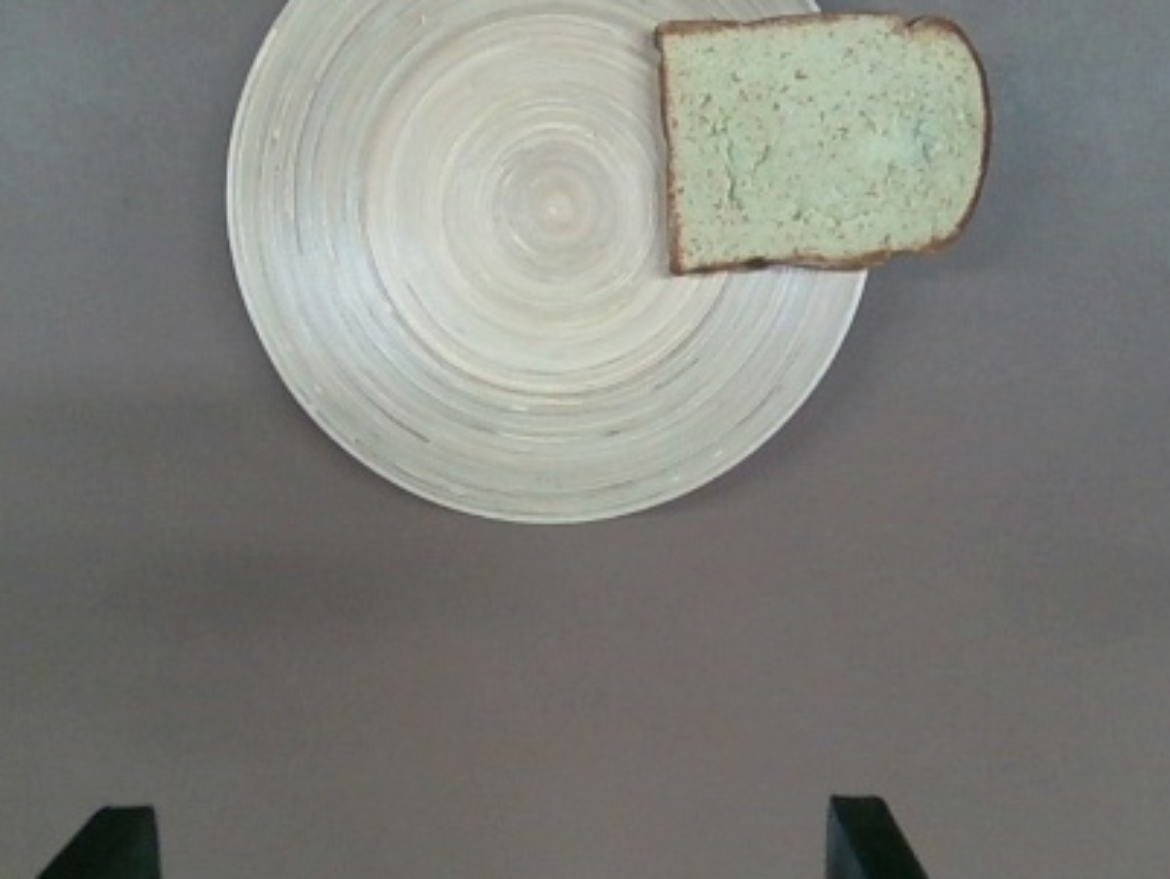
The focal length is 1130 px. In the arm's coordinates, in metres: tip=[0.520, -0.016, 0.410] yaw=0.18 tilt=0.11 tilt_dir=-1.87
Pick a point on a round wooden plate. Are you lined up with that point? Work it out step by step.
Round wooden plate: at (464, 266)
Spot straight below the gripper: (591, 370)
Offset right in the image ≈ -0.062 m
Offset up in the image ≈ 0.052 m
Image right, in the arm's axes = (cos(yaw), sin(yaw)) = (cos(0.18), sin(0.18)) = (0.984, 0.179)
Image up, in the arm's axes = (-sin(yaw), cos(yaw)) = (-0.179, 0.984)
Move = offset right × image right + offset up × image up = -0.062 × (0.984, 0.179) + 0.052 × (-0.179, 0.984) = (-0.070, 0.040) m
Target = tip + move = (0.520, -0.016) + (-0.070, 0.040) = (0.450, 0.024) m
Length of the move = √((-0.070)² + 0.040²) = 0.081 m
Lined up (within 0.02 m)? 0.081 ≥ 0.02, so no
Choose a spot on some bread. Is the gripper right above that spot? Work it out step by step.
Bread: at (825, 144)
Spot straight below the gripper: (591, 370)
Offset right in the image ≈ 0.107 m
Offset up in the image ≈ 0.106 m
Image right, in the arm's axes = (cos(yaw), sin(yaw)) = (cos(0.18), sin(0.18)) = (0.984, 0.179)
Image up, in the arm's axes = (-sin(yaw), cos(yaw)) = (-0.179, 0.984)
Move = offset right × image right + offset up × image up = 0.107 × (0.984, 0.179) + 0.106 × (-0.179, 0.984) = (0.086, 0.123) m
Target = tip + move = (0.520, -0.016) + (0.086, 0.123) = (0.606, 0.107) m
Length of the move = √(0.086² + 0.123²) = 0.150 m
Lined up (within 0.02 m)? 0.150 ≥ 0.02, so no
